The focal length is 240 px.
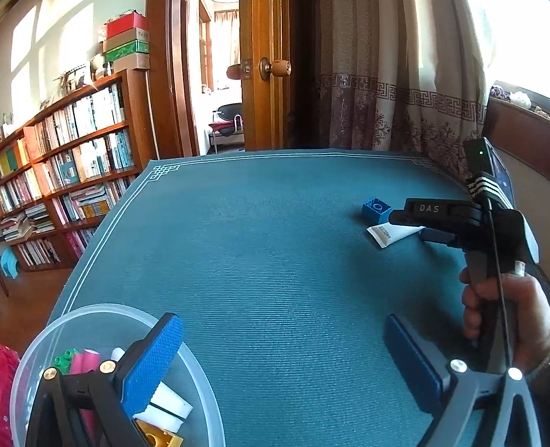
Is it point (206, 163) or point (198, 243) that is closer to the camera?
point (198, 243)

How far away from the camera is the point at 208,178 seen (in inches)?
17.74

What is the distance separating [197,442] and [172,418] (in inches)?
0.99

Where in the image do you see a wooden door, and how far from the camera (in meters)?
(266, 64), 0.557 meters

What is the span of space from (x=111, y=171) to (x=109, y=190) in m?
0.119

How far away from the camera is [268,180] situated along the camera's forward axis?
17.12 inches

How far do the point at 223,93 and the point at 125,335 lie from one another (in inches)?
165.80

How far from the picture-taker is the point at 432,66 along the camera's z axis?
42.4 cm

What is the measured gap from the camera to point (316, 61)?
0.800 metres

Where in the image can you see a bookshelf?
[64, 174]

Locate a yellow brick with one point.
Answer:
(162, 442)

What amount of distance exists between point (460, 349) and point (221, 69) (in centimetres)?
458.7

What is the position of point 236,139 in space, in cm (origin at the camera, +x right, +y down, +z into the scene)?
(-48.4, -107.2, 289.8)

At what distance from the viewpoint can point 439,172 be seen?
1.624ft

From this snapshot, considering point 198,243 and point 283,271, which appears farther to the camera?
point 198,243

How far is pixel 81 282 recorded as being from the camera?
0.238m

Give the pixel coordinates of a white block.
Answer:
(170, 407)

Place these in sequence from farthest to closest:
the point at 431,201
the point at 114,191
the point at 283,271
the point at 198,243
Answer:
the point at 114,191 > the point at 198,243 > the point at 283,271 > the point at 431,201

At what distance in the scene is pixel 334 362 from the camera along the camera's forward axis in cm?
16.7

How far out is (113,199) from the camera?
1.154 m

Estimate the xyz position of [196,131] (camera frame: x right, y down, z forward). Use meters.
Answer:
(-0.819, -0.974, 2.286)

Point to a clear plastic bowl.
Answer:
(205,389)

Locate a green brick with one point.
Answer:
(66,360)
